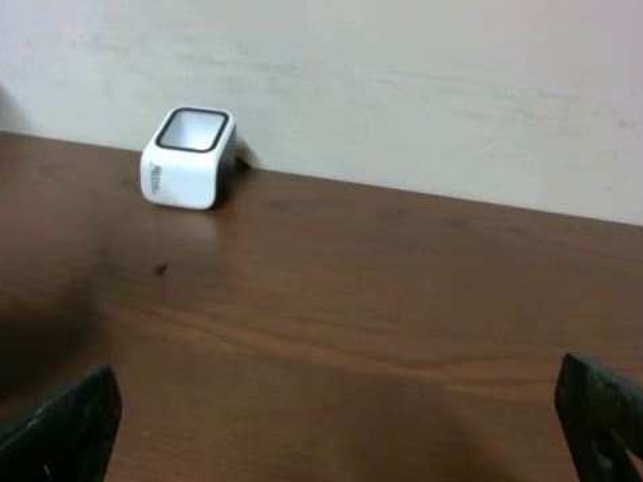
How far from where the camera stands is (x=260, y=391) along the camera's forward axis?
0.964ft

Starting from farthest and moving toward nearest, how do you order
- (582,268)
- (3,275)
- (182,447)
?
(582,268), (3,275), (182,447)

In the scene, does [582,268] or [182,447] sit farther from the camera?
[582,268]

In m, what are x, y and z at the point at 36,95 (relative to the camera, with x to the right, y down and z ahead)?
(-0.415, -0.212, 0.634)

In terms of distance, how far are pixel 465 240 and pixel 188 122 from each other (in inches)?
14.14

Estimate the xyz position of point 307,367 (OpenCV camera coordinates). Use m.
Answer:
(-0.010, 0.092, 0.316)

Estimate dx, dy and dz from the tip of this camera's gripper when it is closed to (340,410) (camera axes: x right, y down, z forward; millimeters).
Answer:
(11, 77, 191)

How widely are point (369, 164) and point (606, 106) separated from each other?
0.295 metres

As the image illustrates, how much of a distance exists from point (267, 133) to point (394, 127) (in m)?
0.174

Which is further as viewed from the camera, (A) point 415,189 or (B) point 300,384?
(A) point 415,189

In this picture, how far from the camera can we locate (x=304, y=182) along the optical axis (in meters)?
0.600

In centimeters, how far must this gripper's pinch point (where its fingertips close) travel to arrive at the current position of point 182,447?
20.0

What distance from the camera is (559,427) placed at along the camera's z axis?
286 mm

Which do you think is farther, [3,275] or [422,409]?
[3,275]

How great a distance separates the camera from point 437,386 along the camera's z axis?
31.0 cm

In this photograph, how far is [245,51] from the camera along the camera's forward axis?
552 millimetres

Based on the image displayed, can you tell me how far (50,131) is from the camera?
661 mm

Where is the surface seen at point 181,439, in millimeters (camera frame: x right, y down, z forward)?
(-83, 119, 260)

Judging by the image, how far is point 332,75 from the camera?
1.798 feet

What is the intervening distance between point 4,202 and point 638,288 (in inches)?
27.05

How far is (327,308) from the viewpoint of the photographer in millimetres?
375

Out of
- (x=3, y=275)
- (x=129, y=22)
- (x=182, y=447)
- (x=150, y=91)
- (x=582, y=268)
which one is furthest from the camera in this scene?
(x=150, y=91)

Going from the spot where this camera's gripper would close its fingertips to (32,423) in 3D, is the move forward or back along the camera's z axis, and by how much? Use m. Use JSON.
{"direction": "back", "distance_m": 0.025}

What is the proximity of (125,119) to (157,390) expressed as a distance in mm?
470

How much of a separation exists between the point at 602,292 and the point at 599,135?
216 mm

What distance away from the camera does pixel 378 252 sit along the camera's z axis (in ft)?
1.509

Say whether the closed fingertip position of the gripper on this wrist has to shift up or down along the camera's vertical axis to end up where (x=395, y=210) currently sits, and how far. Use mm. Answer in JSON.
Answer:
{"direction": "up", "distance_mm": 73}
